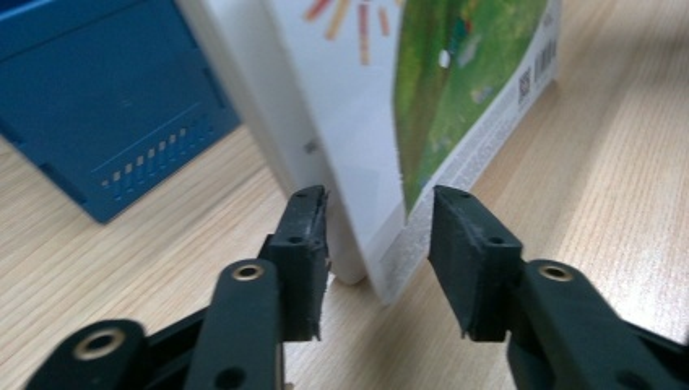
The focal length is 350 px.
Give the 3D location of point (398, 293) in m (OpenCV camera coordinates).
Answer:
(0.020, 0.037, 0.133)

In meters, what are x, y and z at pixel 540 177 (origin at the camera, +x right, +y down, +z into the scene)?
(0.090, -0.008, 0.161)

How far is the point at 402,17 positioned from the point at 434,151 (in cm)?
4.8

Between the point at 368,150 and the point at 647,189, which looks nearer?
the point at 368,150

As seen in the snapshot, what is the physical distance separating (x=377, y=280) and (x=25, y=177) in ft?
0.732

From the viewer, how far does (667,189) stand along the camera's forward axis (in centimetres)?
14.8

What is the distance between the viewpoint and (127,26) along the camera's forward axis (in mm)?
146

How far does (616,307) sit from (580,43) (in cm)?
18.9

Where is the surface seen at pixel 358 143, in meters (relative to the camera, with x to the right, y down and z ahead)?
(0.003, -0.012, 0.079)

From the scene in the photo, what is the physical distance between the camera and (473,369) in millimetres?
114

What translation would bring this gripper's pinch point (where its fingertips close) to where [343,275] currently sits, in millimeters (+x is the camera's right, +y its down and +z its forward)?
(-10, 23, 21)

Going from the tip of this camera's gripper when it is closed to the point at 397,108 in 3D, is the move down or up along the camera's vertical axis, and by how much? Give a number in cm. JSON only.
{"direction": "up", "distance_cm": 3.3}

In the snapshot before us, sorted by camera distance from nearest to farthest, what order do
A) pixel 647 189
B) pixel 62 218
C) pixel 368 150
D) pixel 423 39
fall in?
pixel 368 150
pixel 423 39
pixel 647 189
pixel 62 218

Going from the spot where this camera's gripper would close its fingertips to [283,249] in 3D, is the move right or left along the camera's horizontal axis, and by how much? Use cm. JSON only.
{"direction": "left", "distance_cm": 2.1}

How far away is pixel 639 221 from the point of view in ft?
0.459

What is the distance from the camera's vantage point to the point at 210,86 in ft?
0.619

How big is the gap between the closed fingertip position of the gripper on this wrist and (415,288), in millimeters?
39

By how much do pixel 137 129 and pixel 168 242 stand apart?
0.186 feet

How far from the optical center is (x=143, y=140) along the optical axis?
172 mm

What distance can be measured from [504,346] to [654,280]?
60 mm

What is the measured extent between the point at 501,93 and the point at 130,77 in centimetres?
16.7

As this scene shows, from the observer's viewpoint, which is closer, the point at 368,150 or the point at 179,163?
the point at 368,150

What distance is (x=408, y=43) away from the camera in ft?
0.329

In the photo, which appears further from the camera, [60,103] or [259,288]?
[60,103]

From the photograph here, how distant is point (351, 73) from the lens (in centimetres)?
7.4

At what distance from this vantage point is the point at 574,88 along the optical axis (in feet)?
0.657

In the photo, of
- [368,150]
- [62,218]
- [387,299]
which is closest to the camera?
[368,150]
